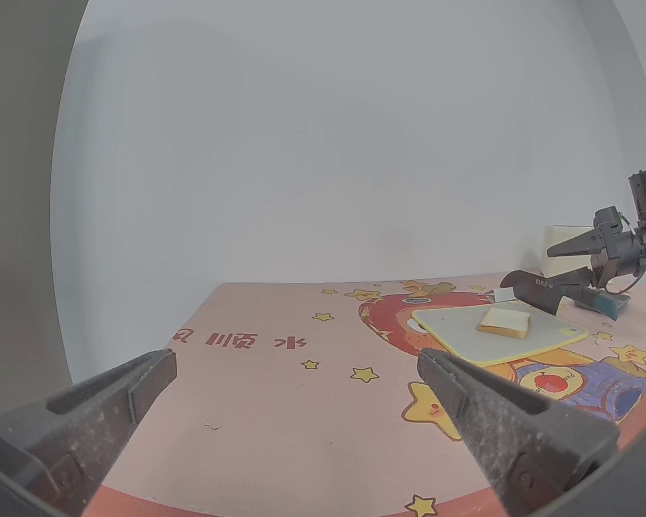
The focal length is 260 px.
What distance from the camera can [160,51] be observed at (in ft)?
1.688

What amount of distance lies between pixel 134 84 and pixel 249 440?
0.870 metres

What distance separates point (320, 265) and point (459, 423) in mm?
611

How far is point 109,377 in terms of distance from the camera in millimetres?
62

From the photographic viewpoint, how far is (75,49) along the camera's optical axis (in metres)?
0.439

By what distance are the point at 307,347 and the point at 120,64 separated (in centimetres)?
91.7

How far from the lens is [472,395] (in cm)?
7.4

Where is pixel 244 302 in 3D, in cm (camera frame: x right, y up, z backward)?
(-15.6, -9.2, -50.7)

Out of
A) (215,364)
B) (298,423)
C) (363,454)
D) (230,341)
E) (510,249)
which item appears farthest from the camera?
(510,249)

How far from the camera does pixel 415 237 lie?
2.371 ft

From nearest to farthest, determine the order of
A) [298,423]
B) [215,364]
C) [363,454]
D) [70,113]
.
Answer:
[363,454] < [298,423] < [215,364] < [70,113]

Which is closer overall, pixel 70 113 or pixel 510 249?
pixel 70 113

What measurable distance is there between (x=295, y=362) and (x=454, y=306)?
354 mm

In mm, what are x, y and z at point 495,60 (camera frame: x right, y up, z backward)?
(665, 692, -696)

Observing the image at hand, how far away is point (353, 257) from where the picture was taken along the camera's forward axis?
0.698m

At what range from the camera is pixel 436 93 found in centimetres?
67.8

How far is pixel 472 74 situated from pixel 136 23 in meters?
1.130

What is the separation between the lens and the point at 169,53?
20.57 inches

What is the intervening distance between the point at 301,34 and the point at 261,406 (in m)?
0.862

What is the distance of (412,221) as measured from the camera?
0.715 meters

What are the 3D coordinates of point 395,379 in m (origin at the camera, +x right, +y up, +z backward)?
(0.081, -0.133, -0.273)
